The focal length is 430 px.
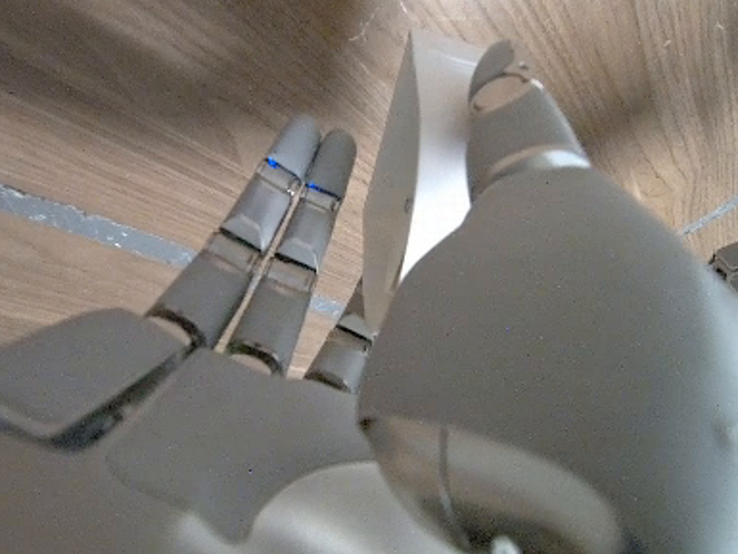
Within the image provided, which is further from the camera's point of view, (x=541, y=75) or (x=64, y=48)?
(x=541, y=75)

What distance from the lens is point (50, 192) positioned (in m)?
0.212

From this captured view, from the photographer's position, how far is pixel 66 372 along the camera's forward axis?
6.3cm

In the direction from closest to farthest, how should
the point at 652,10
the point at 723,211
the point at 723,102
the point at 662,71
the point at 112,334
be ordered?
the point at 112,334, the point at 652,10, the point at 662,71, the point at 723,102, the point at 723,211

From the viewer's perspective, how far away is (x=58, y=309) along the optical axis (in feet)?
0.912

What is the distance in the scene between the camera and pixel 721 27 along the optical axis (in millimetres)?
268

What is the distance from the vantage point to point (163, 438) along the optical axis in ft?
0.196

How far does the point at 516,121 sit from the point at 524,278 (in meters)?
0.043

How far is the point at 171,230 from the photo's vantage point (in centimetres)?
25.7

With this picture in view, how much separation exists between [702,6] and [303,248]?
27.4cm

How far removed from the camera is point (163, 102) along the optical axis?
0.646 ft

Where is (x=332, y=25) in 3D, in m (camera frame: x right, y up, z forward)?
(-0.017, 0.104, 0.195)

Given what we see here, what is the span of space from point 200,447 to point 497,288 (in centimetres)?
4.9

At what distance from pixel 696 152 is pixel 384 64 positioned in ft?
0.969

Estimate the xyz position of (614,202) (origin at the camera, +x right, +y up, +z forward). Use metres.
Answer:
(0.039, 0.011, 0.071)

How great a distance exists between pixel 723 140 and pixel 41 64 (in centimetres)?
45.9

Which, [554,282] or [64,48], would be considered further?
[64,48]

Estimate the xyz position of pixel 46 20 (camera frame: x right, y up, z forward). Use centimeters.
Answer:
(-12.2, 9.0, 16.0)

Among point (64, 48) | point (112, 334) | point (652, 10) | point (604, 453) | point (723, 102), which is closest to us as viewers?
point (604, 453)

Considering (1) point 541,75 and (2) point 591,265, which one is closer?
(2) point 591,265

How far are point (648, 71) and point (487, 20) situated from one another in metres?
0.130

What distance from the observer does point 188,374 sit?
2.79 inches

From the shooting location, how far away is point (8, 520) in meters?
0.048
